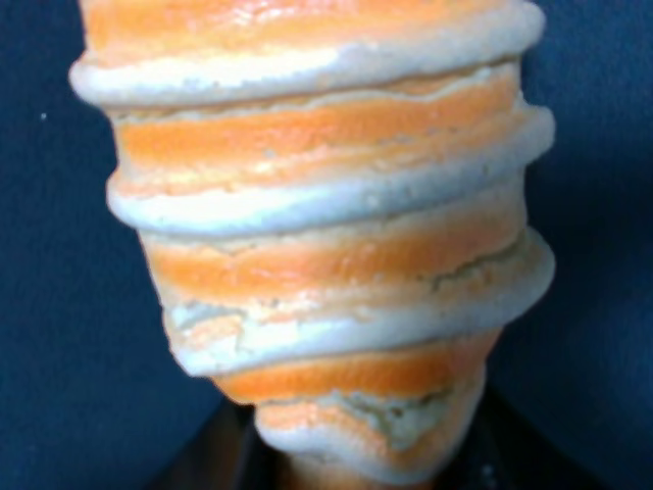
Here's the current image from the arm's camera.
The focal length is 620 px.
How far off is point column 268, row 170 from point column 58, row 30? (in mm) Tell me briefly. From point column 58, row 30 to point column 268, row 170 it is 55 mm.
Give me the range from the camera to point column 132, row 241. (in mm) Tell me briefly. Point column 132, row 241 appears at a camera distance of 120 mm.
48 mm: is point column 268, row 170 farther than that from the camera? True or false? True
